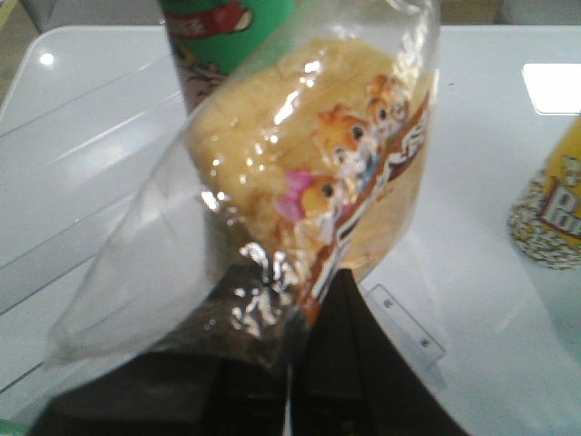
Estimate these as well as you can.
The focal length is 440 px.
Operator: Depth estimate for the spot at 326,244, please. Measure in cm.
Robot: 9.8 centimeters.
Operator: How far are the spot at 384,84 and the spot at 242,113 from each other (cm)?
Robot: 4.7 centimeters.
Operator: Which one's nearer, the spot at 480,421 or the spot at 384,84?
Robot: The spot at 384,84.
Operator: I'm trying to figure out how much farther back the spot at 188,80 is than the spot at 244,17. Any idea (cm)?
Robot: 3.4 centimeters.
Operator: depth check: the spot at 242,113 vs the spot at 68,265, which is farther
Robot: The spot at 68,265.
